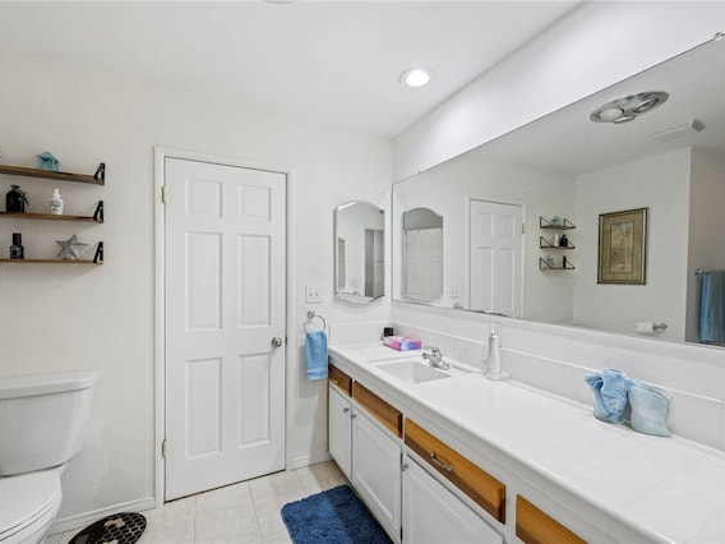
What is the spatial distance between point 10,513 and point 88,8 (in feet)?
6.60

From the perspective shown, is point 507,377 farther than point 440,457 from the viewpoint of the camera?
Yes

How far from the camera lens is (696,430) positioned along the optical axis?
104 cm

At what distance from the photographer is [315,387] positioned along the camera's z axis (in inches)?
95.3

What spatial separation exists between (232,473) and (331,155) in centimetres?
224

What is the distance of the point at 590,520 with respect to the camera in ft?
2.59

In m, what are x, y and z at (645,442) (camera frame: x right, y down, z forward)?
(0.89, 0.54, 1.05)

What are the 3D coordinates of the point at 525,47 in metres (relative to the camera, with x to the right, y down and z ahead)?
(0.76, -1.04, 1.55)

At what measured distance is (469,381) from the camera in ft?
5.40

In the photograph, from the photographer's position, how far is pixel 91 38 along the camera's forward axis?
161 cm

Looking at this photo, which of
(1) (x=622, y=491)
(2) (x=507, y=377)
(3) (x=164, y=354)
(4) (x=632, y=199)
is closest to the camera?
(1) (x=622, y=491)

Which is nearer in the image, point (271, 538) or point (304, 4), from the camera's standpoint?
point (304, 4)

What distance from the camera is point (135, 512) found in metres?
1.93

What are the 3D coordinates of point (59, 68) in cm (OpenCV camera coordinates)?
(-156, -105, 178)

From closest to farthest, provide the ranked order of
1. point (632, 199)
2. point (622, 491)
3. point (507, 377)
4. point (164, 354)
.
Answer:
point (622, 491)
point (632, 199)
point (507, 377)
point (164, 354)

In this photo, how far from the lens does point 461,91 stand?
76.6 inches

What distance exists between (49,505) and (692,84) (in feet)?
9.20

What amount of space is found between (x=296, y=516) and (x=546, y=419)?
147 centimetres

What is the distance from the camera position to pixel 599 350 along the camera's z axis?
132 cm

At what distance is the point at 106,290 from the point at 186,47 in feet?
4.35

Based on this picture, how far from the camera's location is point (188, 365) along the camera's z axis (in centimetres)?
207

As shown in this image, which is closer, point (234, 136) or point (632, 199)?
point (632, 199)

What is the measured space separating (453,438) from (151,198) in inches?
78.6
